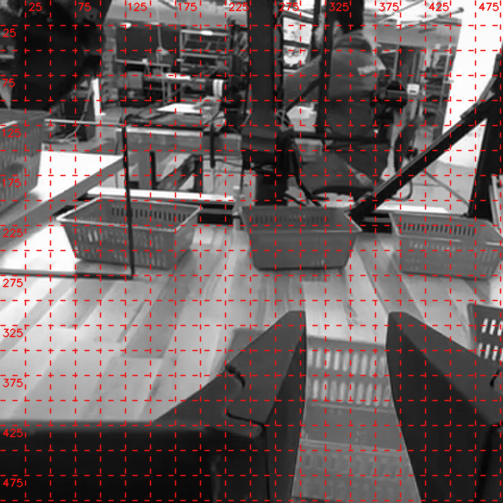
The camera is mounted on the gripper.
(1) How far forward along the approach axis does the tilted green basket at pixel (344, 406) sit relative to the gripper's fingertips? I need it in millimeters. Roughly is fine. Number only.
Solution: 206
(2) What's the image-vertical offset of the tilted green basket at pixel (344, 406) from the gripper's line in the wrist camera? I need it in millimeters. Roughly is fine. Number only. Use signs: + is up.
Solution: -183
